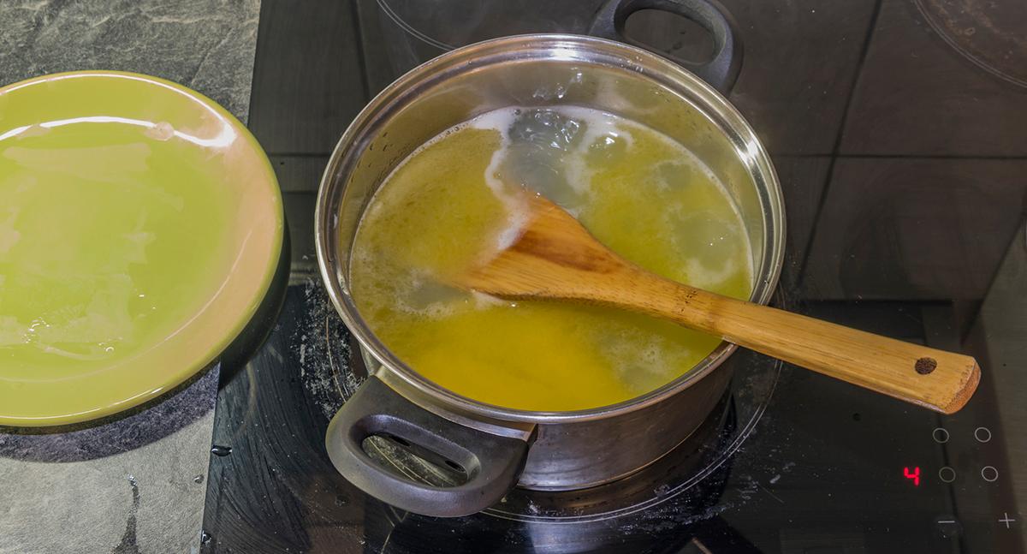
Is point x=1011, y=303 nearer to the camera than the pot handle at x=430, y=441, or the other way round?
the pot handle at x=430, y=441

Is the wooden spoon at x=729, y=318 nearer to the camera than the pot rim at x=553, y=54, or the other way round?
the wooden spoon

Is point x=92, y=306 nearer to the camera than the wooden spoon handle at x=822, y=345, or the other way round?
the wooden spoon handle at x=822, y=345

Please estimate how far the wooden spoon at x=729, y=318 lies from the pot handle at x=430, y=441. I need it in cm. Round it.
14 centimetres

Find the real distance, not the image one, between the pot rim at x=553, y=54 and the wooden spoon handle at x=822, y=345. I need it in cm. Round it.
23 centimetres

Say the depth of point x=632, y=336. I need it in cm. Round it.
68 centimetres

